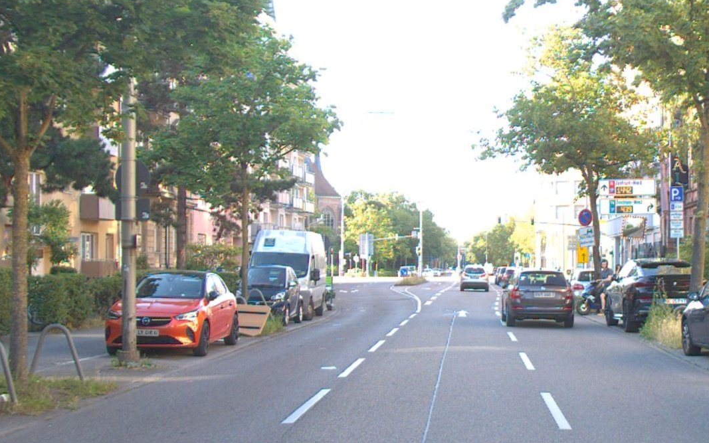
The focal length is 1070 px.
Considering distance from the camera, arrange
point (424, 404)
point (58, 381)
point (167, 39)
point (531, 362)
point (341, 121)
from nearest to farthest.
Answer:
point (424, 404) < point (167, 39) < point (58, 381) < point (531, 362) < point (341, 121)

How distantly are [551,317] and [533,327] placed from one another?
2.49 ft

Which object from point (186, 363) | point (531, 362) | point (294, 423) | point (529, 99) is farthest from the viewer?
point (529, 99)

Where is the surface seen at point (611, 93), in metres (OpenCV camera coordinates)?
(8.60, -4.11, 35.46)

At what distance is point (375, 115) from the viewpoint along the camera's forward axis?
5084cm

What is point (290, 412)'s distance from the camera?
11.7 m

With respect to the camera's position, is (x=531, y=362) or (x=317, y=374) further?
(x=531, y=362)

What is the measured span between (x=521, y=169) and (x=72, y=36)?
30427 millimetres

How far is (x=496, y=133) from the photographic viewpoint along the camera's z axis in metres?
36.7

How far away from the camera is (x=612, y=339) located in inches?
882

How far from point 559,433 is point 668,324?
1229cm

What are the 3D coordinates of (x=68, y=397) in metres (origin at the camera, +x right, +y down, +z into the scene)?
(-3.48, 2.07, 13.58)

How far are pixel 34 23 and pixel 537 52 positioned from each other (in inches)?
1091

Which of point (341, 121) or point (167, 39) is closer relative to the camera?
point (167, 39)

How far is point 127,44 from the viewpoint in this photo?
1292cm

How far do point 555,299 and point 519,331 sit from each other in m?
1.31

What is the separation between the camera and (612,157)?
1398 inches

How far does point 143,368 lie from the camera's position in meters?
17.3

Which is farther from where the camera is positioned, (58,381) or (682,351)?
(682,351)

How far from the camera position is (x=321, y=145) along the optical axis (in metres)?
25.3

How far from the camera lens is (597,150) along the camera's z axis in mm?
34303

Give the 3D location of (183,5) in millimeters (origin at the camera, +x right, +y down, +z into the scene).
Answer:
(-2137, -2598, 13983)

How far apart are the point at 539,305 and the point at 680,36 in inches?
311
